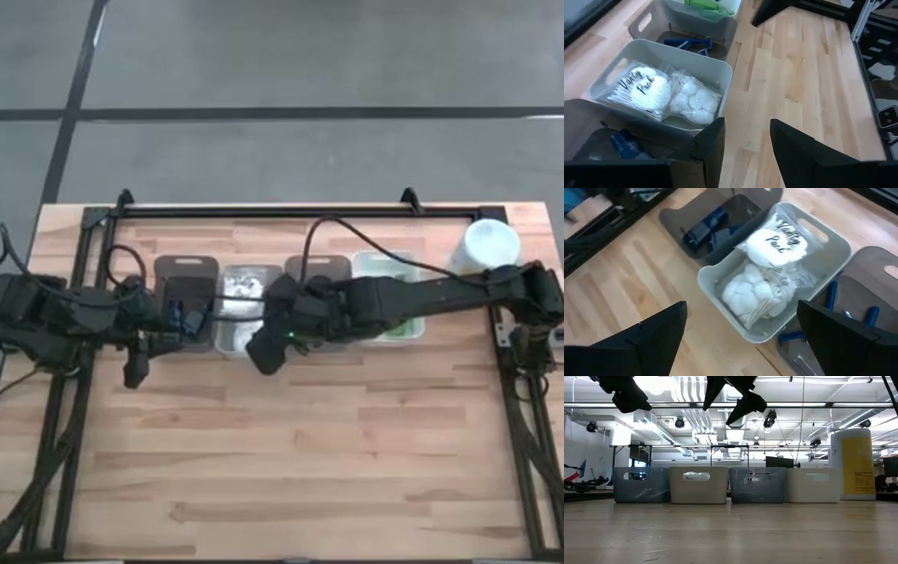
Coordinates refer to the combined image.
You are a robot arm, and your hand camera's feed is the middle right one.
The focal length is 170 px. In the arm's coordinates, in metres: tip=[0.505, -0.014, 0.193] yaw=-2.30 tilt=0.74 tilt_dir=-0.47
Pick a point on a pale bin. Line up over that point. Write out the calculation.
Pale bin: at (720, 307)
Going straight down, the gripper lands at: (762, 330)
Offset right in the image ~ -0.052 m
Offset up in the image ~ 0.027 m
Image right, in the arm's axes = (cos(yaw), sin(yaw)) = (cos(-2.30), sin(-2.30)) = (-0.666, -0.746)
Image up, in the arm's axes = (-sin(yaw), cos(yaw)) = (0.746, -0.666)
Move = offset right * image right + offset up * image up = -0.052 * (-0.666, -0.746) + 0.027 * (0.746, -0.666) = (0.055, 0.021) m
Goal = tip + move = (0.505, -0.014) + (0.055, 0.021) = (0.560, 0.007) m
Distance to move = sqrt(0.055**2 + 0.021**2) = 0.059 m
Lined up before moving (within 0.02 m)? 0.059 >= 0.02, so no
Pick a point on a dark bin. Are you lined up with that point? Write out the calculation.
Dark bin: at (872, 261)
Going straight down, the gripper lands at: (762, 330)
Offset right in the image ~ 0.162 m
Offset up in the image ~ 0.091 m
Image right, in the arm's axes = (cos(yaw), sin(yaw)) = (cos(-2.30), sin(-2.30)) = (-0.666, -0.746)
Image up, in the arm's axes = (-sin(yaw), cos(yaw)) = (0.746, -0.666)
Move = offset right * image right + offset up * image up = 0.162 * (-0.666, -0.746) + 0.091 * (0.746, -0.666) = (-0.040, -0.181) m
Goal = tip + move = (0.505, -0.014) + (-0.040, -0.181) = (0.465, -0.195) m
Distance to move = sqrt((-0.040)**2 + (-0.181)**2) = 0.185 m
Lined up (within 0.02 m)? 0.185 >= 0.02, so no
